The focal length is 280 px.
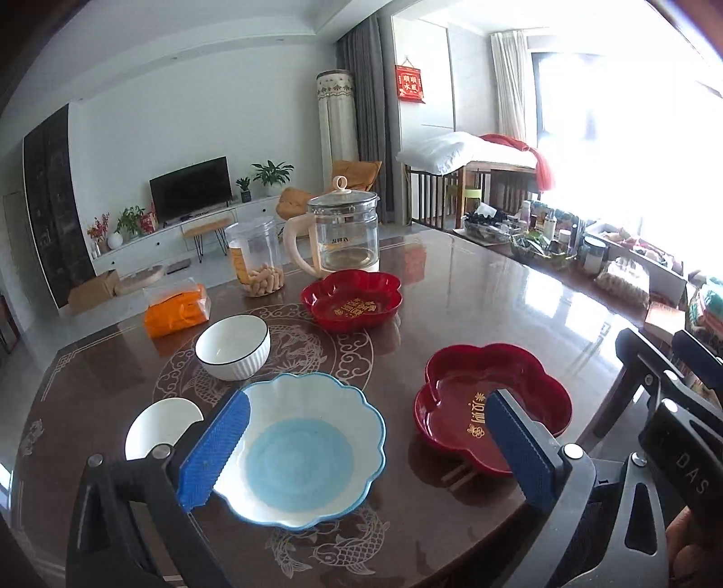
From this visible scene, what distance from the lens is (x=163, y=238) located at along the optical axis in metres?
2.183

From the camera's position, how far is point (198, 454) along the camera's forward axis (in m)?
0.066

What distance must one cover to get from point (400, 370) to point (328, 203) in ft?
1.145

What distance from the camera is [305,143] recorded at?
8.566 ft

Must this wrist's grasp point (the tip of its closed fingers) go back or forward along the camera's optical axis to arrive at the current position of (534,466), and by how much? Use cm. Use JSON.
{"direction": "back", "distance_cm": 6.4}

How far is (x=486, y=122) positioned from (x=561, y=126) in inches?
36.88

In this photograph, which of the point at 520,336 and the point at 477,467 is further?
the point at 520,336

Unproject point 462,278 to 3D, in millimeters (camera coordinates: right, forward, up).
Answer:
(214, 593, 72)

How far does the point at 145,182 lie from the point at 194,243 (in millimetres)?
931

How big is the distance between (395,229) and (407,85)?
1.455m

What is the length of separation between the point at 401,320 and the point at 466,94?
3212 millimetres

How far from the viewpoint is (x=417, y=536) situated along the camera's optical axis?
0.611ft

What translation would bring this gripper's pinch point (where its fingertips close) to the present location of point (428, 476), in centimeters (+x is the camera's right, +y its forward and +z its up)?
(6.3, 10.9, -13.1)

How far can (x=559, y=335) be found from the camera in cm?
40.1

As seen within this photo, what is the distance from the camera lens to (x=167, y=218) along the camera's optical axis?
2.234 metres

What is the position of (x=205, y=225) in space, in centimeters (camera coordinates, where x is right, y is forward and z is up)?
(-155.5, 229.5, 83.0)

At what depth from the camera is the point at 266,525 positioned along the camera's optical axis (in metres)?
0.158

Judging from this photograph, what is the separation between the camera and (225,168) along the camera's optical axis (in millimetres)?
2320

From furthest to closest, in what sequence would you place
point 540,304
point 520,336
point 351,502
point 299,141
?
point 299,141
point 540,304
point 520,336
point 351,502

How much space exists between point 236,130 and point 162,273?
1.627 meters

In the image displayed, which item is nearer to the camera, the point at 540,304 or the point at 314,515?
the point at 314,515

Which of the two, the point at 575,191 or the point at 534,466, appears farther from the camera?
the point at 575,191

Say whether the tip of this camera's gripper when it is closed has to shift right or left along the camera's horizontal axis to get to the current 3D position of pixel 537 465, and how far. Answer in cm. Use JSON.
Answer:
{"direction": "right", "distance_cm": 5.3}

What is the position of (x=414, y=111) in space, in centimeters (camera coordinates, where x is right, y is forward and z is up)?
(46.4, 213.2, 189.9)

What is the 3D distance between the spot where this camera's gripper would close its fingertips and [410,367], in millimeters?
257

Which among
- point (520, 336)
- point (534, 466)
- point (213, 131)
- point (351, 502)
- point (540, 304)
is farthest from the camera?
point (213, 131)

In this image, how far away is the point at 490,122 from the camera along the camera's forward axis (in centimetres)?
257.4
